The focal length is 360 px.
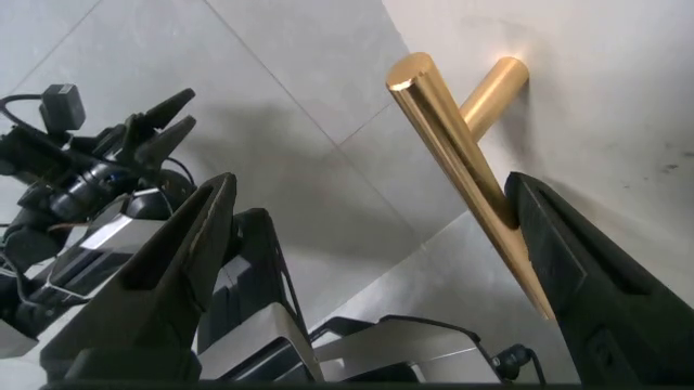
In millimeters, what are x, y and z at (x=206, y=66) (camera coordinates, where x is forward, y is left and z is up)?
(564, 221, 201)

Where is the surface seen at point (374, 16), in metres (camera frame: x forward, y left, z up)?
(0.560, -0.045, 0.278)

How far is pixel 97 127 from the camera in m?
0.595

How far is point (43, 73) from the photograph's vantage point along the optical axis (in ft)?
1.760

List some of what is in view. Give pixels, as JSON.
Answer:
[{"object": "handle", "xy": [455, 141]}]

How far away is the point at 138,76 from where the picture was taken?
561 millimetres

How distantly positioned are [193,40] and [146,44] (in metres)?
0.070

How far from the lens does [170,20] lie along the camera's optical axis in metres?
0.524

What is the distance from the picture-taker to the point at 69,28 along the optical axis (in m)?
0.510

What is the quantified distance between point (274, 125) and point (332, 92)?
11.8 centimetres

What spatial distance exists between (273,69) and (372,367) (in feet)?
1.834

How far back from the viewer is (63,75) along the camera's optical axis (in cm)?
54.2

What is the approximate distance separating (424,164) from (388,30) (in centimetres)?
30.3

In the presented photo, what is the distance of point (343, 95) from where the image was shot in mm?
634

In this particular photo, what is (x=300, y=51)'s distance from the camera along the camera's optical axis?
0.575m
